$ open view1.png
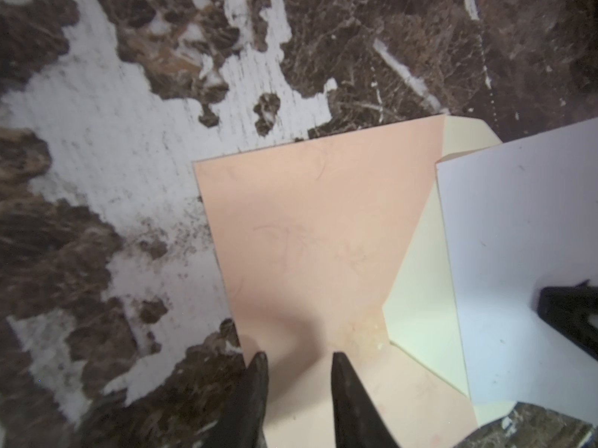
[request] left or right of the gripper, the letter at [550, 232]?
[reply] Right
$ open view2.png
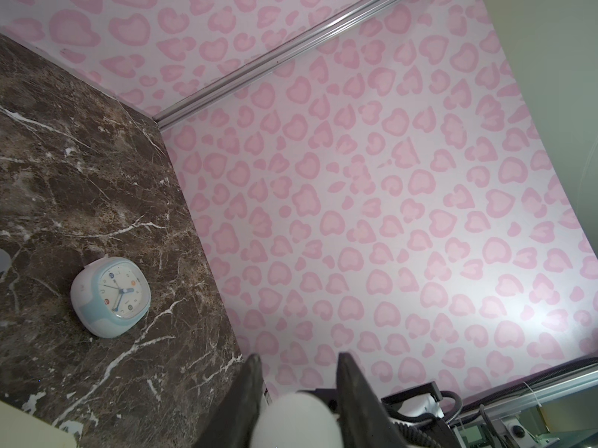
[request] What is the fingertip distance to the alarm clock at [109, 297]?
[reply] Approx. 36.8 cm
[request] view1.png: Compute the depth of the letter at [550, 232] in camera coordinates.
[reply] Approx. 11.2 cm
